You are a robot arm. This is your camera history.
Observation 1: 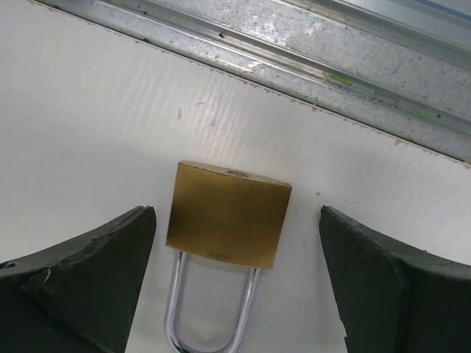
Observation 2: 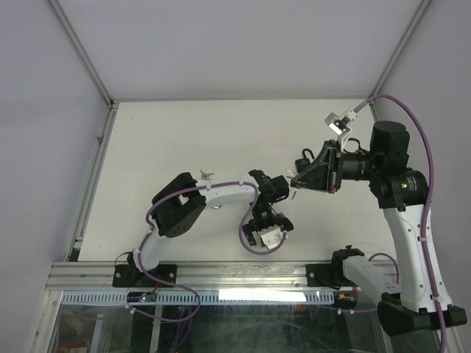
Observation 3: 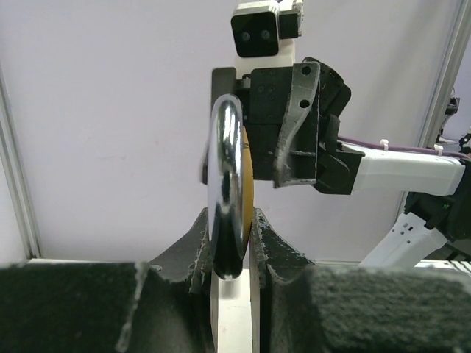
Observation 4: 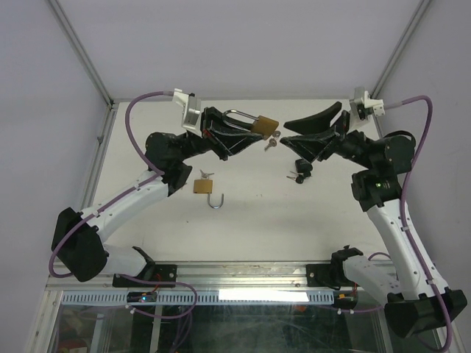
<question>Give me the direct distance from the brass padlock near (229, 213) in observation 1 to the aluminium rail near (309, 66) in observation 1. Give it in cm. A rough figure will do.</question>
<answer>About 8 centimeters.</answer>
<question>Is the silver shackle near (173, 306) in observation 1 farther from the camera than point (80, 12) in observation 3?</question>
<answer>Nope.</answer>
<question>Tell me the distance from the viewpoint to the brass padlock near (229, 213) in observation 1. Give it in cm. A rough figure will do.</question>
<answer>About 14 centimeters.</answer>
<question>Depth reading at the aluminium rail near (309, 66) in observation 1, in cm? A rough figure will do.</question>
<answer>About 14 centimeters.</answer>
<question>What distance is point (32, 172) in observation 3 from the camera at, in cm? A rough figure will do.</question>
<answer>About 74 centimeters.</answer>
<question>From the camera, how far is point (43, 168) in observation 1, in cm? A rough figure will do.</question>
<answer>About 16 centimeters.</answer>
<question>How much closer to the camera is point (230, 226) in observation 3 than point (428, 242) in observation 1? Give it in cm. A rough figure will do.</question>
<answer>6 centimeters.</answer>
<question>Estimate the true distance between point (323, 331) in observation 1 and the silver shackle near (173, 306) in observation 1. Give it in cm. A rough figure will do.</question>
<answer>About 9 centimeters.</answer>
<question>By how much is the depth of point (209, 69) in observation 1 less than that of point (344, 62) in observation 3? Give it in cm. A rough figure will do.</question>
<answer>49 centimeters.</answer>
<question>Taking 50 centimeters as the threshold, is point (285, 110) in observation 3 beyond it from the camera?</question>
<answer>Nope.</answer>
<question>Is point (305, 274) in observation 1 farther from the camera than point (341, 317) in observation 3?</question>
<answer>Yep.</answer>
